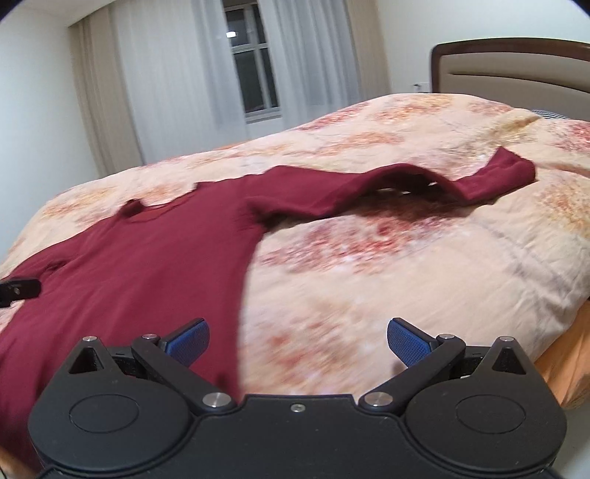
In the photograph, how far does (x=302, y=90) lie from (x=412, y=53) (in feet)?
3.77

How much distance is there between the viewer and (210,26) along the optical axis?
1907 millimetres

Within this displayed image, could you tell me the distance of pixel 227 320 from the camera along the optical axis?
199 mm

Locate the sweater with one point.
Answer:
(140, 265)

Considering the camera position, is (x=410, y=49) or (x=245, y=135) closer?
(x=410, y=49)

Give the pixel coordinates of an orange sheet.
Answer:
(568, 369)

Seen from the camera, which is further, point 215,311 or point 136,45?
point 136,45

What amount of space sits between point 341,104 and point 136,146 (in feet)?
7.08

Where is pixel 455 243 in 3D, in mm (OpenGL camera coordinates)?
(148, 9, -233)

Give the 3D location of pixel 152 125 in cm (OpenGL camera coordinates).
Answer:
(-147.9, 130.1, -230.2)

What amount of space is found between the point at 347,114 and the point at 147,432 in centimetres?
93.5

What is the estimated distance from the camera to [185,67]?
2.08 meters

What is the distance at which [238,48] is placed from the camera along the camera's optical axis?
265.9 cm

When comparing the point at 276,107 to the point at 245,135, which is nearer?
the point at 245,135

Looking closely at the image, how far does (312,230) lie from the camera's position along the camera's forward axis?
1.026ft

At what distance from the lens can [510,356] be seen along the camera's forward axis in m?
0.07

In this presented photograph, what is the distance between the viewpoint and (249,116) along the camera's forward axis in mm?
2765

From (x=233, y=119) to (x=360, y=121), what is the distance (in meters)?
2.12

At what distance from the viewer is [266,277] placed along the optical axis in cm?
25.6

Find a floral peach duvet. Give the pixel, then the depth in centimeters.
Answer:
[406,276], 21.7 centimeters
